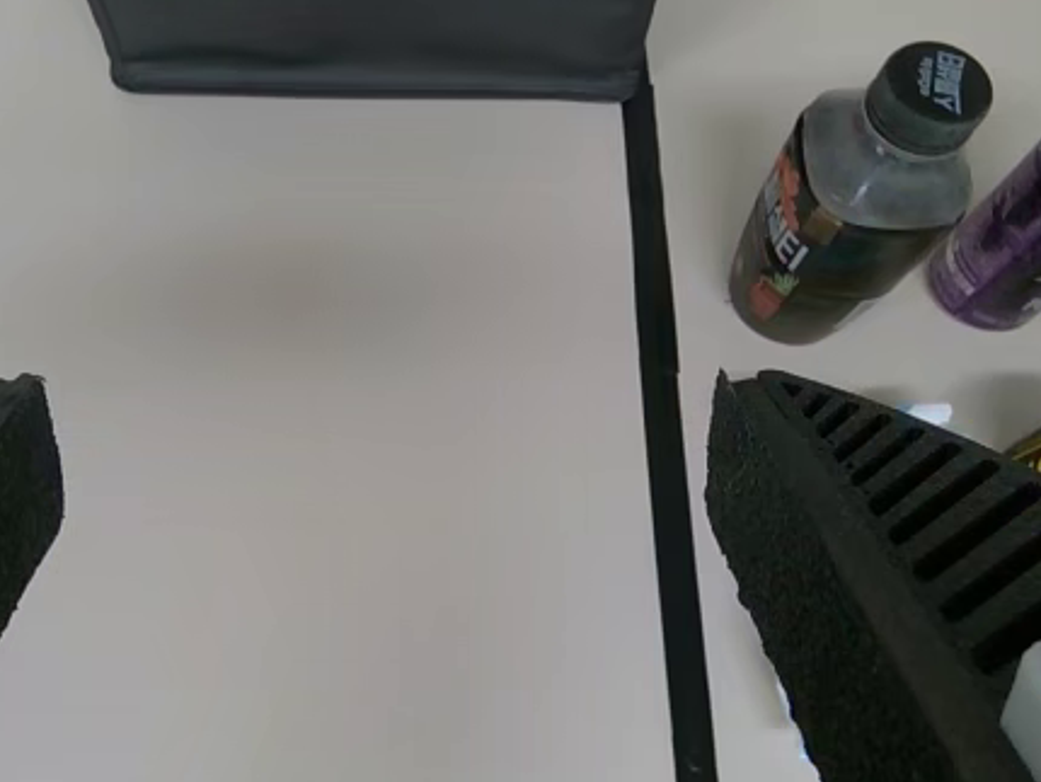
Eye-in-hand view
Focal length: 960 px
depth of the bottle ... 0.371 m
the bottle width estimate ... 0.077 m
